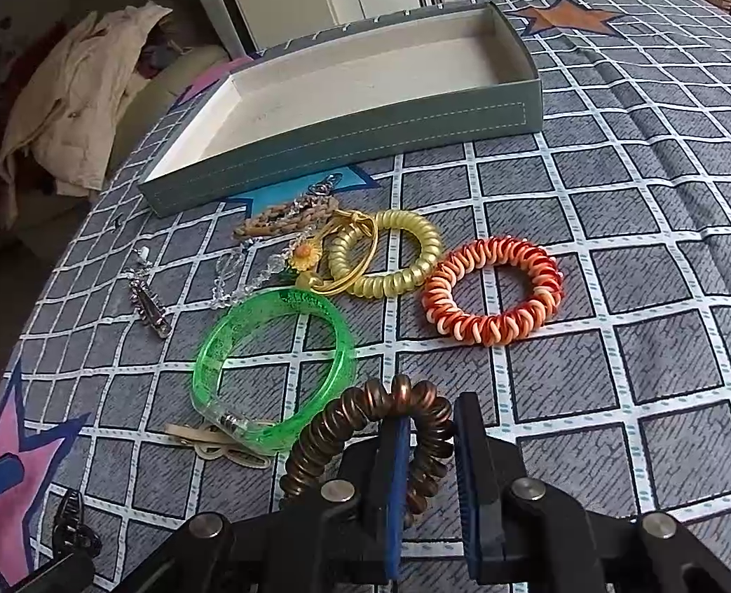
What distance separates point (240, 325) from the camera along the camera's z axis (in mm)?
205

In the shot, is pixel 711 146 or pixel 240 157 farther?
pixel 240 157

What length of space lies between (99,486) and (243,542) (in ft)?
0.581

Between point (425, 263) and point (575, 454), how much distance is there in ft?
0.339

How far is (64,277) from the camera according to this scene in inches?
13.58

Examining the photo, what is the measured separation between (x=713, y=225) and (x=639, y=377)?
0.096m

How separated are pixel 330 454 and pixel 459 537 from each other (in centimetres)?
5.2

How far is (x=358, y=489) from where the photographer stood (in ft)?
0.247

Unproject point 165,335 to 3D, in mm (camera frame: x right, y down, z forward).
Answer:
(-116, 22, 229)

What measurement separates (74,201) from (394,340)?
4.152ft

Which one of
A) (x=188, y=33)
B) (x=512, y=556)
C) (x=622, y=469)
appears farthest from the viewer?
(x=188, y=33)

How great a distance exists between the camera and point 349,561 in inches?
2.39

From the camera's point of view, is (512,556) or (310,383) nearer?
(512,556)

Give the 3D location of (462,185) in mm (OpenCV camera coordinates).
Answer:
(52, -61, 226)

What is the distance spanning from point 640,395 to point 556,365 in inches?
1.35

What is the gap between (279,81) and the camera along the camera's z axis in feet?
1.410

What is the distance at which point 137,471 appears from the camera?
0.180 m

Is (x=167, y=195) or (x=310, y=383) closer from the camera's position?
(x=310, y=383)

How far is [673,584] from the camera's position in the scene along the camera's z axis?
0.040 meters

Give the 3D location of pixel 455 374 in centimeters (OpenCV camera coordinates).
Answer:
(3.4, 3.0, 16.0)

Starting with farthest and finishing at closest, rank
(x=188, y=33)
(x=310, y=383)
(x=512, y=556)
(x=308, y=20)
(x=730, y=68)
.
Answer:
1. (x=188, y=33)
2. (x=308, y=20)
3. (x=730, y=68)
4. (x=310, y=383)
5. (x=512, y=556)

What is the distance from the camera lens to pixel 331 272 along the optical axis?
20.8cm

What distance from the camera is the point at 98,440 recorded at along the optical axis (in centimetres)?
20.0
